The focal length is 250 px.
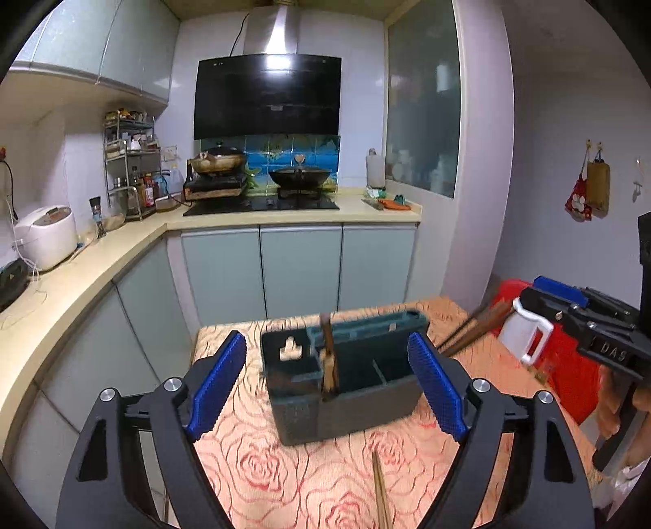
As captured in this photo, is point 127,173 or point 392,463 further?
point 127,173

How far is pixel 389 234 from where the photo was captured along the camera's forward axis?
116.0 cm

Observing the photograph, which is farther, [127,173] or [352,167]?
[352,167]

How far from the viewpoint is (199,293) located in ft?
3.653

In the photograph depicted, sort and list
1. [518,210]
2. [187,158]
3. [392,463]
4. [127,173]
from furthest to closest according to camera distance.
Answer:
[518,210], [187,158], [127,173], [392,463]

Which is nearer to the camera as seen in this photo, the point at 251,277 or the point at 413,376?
the point at 413,376

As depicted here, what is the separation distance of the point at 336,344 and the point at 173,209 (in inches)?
50.59

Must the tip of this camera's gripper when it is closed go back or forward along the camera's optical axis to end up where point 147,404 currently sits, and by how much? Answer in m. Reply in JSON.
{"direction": "back", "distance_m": 0.069}

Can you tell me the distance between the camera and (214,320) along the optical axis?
1194 millimetres

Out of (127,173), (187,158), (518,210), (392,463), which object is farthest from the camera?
(518,210)

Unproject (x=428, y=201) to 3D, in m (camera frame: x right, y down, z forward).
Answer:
(0.482, -0.319, 1.070)

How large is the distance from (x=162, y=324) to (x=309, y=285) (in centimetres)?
70.3

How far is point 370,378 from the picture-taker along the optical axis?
31.3 centimetres

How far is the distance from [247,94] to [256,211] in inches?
28.73

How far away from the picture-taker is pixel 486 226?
91.6 centimetres

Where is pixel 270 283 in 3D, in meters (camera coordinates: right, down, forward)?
(-0.253, 0.064, 1.158)

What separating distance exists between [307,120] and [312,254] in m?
0.786

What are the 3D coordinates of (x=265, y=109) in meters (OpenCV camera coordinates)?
(-0.328, -0.893, 1.165)

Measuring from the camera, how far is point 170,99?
1.076 meters

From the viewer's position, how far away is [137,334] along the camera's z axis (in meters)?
0.667

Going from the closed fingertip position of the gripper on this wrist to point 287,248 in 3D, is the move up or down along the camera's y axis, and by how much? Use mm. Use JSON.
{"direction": "up", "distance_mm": 128}

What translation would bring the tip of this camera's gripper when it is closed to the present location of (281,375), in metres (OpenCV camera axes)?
(-0.042, 0.067, 0.095)

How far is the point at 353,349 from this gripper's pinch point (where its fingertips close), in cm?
16.3

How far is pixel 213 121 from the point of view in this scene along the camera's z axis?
3.708 ft

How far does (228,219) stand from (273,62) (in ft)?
3.153

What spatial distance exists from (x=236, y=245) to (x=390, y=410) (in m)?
0.934

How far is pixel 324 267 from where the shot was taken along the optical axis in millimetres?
1172
